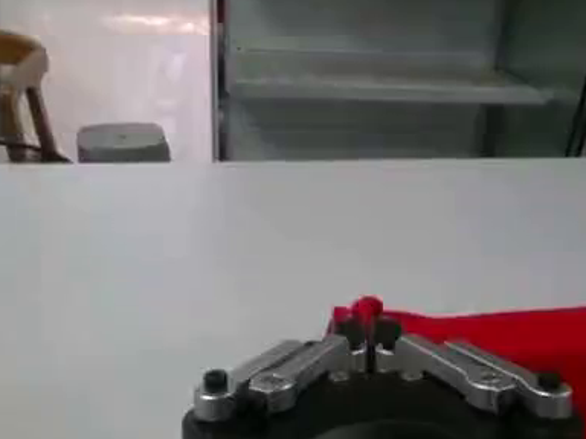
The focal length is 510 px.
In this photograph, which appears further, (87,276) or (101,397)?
(87,276)

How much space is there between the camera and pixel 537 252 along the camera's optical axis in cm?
40.8

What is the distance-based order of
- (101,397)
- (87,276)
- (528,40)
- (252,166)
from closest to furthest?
1. (101,397)
2. (87,276)
3. (252,166)
4. (528,40)

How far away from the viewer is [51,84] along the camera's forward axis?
1724 mm

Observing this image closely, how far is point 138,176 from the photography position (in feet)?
1.694

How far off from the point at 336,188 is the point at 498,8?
139.2 cm

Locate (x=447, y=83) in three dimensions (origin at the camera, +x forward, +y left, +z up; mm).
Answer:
(1335, -426, 374)

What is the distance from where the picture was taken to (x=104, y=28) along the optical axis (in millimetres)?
1661

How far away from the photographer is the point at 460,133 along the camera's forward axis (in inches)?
67.80

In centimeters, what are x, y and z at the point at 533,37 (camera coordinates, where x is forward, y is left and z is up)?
(144.3, -72.8, 55.2)

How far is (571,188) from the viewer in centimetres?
54.2

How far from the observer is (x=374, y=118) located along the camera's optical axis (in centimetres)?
165.3

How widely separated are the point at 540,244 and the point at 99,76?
1.639 metres

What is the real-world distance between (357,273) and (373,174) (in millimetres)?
207

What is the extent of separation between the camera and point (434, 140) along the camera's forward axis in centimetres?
172.1

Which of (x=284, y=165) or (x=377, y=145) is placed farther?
(x=377, y=145)

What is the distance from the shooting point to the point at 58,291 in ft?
1.111

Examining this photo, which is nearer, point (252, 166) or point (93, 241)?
point (93, 241)

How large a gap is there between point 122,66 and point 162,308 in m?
1.579

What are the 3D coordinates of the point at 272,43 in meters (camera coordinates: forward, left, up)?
(1.532, 0.060, 0.539)

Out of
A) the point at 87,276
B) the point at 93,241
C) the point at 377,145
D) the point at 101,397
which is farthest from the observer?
the point at 377,145

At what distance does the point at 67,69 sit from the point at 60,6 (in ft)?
0.636

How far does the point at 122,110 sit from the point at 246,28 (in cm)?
56.2
